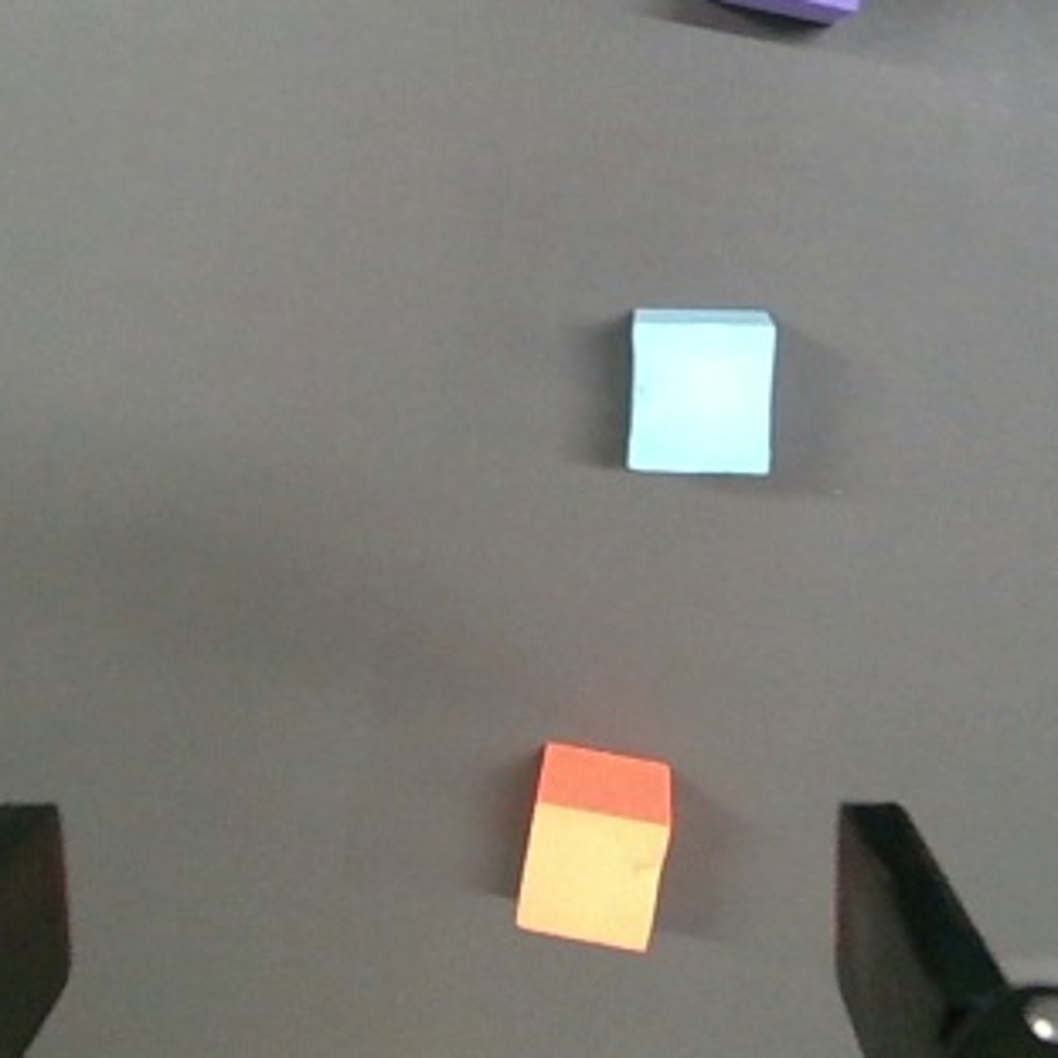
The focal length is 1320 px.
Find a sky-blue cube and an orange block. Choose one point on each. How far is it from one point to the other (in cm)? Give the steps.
Sky-blue cube: at (702, 362), depth ≈ 54.6 cm
Orange block: at (597, 841), depth ≈ 58.4 cm
Difference in the image plane ≈ 21.6 cm
Depth difference = 58.4 − 54.6 = 3.8 cm
Distance = √(difference in the image plane² + depth difference²) = √(21.6² + 3.8²) = 21.9 cm
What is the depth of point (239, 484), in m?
0.64
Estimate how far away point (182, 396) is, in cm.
63.1
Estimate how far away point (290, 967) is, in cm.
67.5
